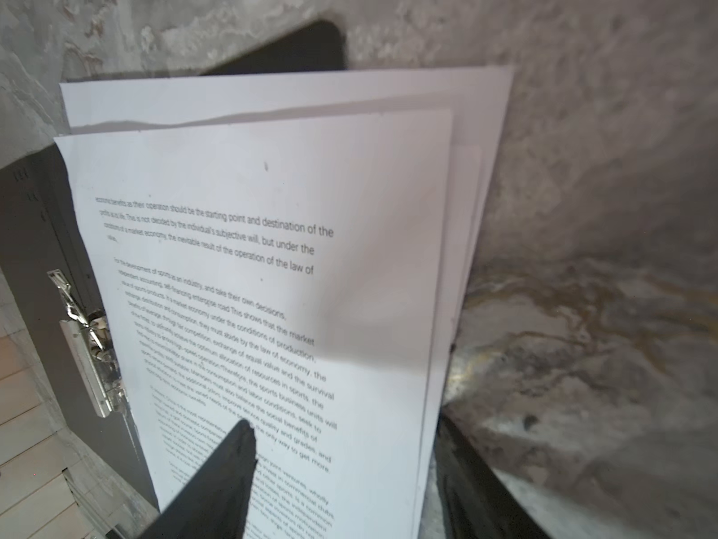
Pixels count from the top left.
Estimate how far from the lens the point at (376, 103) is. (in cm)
~7.7 centimetres.
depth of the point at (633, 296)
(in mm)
~64 millimetres.
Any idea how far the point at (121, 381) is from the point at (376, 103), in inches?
~10.1 inches.
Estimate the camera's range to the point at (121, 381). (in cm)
~21.6 centimetres.
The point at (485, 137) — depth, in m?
~0.068 metres.
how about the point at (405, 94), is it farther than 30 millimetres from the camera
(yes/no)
Yes.
